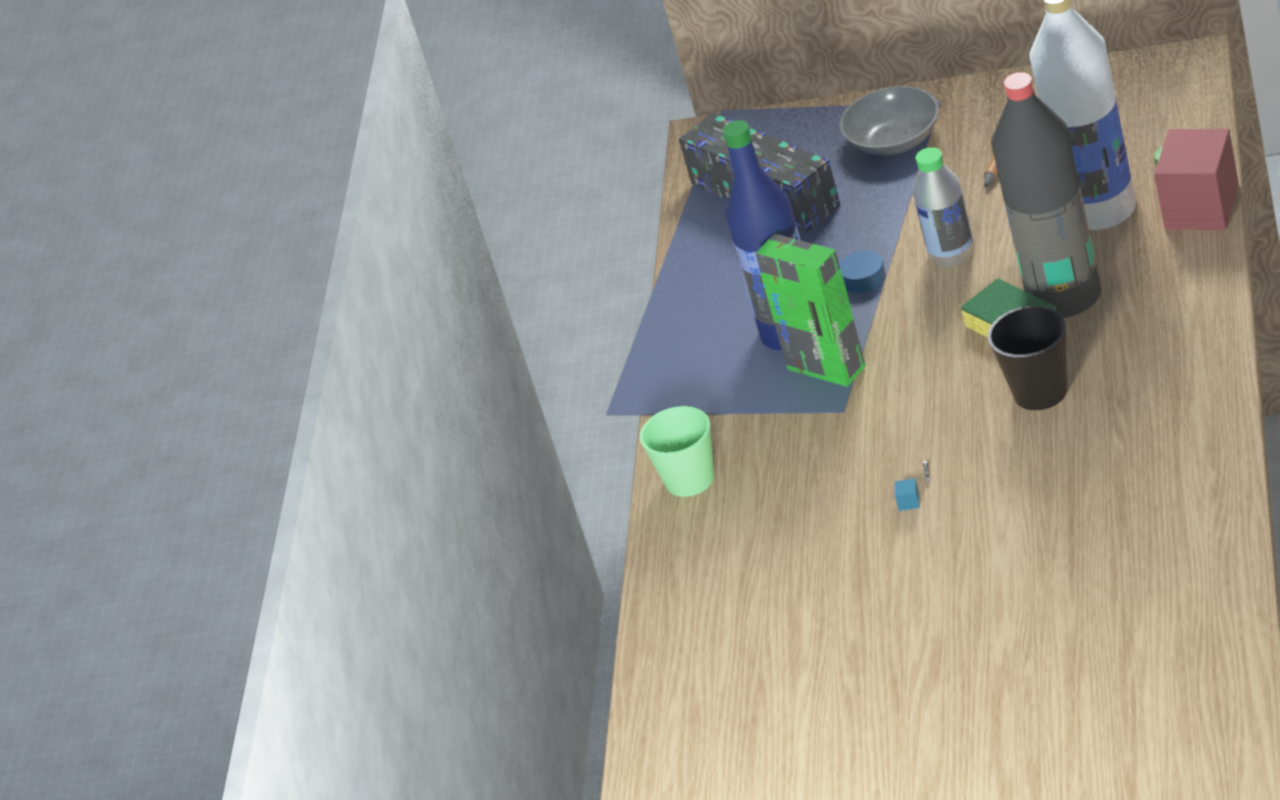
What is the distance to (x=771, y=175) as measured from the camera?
15.227ft

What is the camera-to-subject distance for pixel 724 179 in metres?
4.72

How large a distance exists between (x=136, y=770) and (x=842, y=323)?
60.89 inches

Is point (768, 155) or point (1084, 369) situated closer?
point (1084, 369)

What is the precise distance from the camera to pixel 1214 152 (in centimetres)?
445.3

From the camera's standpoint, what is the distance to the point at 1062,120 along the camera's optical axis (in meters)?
4.31

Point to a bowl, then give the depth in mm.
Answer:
[890, 120], 4785 mm

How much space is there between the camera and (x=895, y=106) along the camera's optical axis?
15.708 feet

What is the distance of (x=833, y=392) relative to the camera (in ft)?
14.49

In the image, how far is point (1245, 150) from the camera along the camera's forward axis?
202.16 inches

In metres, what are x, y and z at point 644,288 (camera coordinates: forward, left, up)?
(6.005, -0.007, 0.175)

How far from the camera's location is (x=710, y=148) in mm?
4714

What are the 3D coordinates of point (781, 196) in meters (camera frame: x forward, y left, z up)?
(4.389, -0.162, 0.234)

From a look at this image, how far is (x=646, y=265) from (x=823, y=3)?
1094mm

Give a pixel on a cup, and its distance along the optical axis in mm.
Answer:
(680,449), 4371 mm

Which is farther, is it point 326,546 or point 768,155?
point 768,155

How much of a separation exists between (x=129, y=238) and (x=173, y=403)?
48.5 cm

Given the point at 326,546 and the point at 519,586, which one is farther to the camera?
the point at 519,586

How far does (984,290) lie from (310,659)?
0.94m
